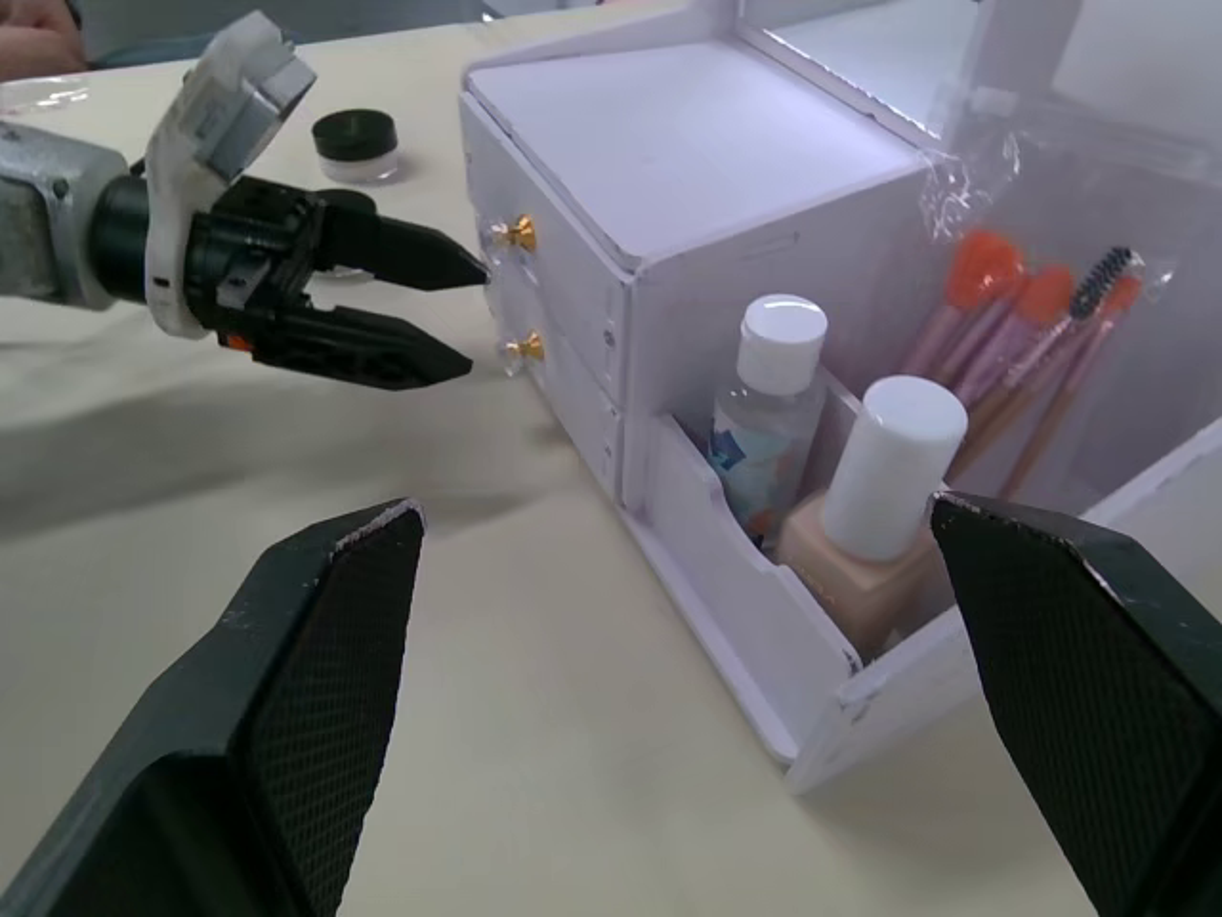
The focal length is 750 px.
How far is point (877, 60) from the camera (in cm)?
30.0
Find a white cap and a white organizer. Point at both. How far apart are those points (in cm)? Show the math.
White cap: at (909, 430), depth ≈ 17.3 cm
White organizer: at (694, 180), depth ≈ 24.6 cm
Difference across the image ≈ 9.4 cm
Depth difference = 24.6 - 17.3 = 7.3 cm
Distance = sqrt(difference across the image^2 + depth difference^2) = sqrt(9.4^2 + 7.3^2) = 11.9 cm
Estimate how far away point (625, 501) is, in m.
0.28
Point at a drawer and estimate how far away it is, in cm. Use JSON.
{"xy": [575, 277], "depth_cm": 24.7}
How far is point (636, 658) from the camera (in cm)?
26.2
